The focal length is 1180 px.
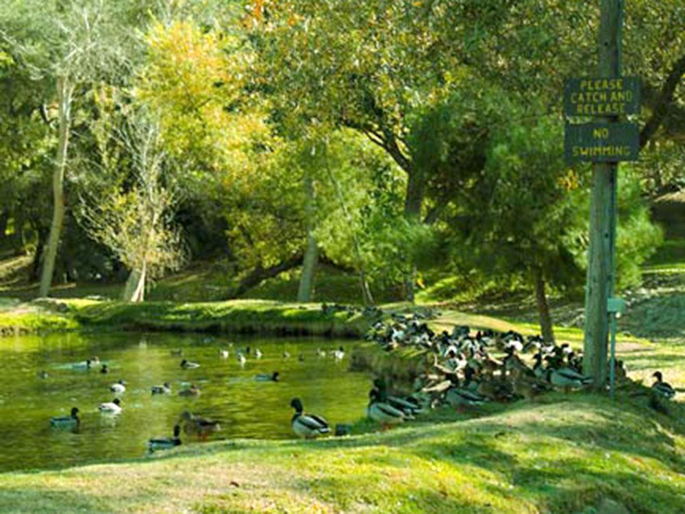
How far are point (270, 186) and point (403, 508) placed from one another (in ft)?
138

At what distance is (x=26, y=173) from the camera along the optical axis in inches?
2517

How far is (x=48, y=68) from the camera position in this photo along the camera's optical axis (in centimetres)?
5938

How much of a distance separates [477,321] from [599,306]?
66.2 ft

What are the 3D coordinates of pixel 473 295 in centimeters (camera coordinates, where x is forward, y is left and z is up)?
(5262, -583, -169)

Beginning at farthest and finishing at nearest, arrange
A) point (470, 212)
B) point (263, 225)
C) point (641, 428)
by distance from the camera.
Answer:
1. point (263, 225)
2. point (470, 212)
3. point (641, 428)

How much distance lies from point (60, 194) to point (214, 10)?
14617 millimetres

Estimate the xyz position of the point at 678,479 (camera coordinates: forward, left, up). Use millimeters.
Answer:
(13984, -3970, -2627)

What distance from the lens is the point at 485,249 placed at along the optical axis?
31688 millimetres

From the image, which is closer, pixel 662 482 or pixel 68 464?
pixel 662 482

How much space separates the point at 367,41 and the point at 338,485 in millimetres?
14017

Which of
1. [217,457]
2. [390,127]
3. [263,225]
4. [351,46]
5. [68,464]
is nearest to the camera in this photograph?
[217,457]

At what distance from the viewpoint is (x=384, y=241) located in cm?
4219

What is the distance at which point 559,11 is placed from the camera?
2022 centimetres

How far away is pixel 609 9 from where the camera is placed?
1834cm

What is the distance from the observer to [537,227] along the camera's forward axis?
3042cm

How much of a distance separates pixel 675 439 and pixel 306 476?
277 inches

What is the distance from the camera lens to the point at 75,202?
65438 mm

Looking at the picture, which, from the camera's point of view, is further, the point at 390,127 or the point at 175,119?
the point at 175,119

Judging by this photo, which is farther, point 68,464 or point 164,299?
point 164,299

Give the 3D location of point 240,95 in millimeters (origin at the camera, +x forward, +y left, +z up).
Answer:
(41188, 3540, 5614)

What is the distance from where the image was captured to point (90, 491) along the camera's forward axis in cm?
1056

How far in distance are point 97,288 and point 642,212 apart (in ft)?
132
